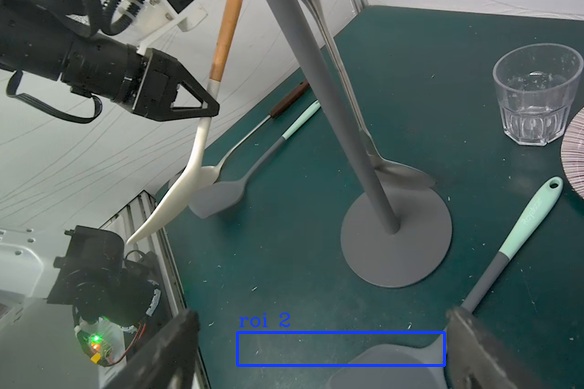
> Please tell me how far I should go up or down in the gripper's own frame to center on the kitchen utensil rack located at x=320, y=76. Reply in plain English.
In the gripper's frame, the kitchen utensil rack located at x=320, y=76 sits relative to its pointing line, up or down, at 0.032 m up.
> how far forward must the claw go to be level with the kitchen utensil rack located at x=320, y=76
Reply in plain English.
In the gripper's forward direction, the gap from the tips to the kitchen utensil rack located at x=320, y=76 measures 0.171 m.
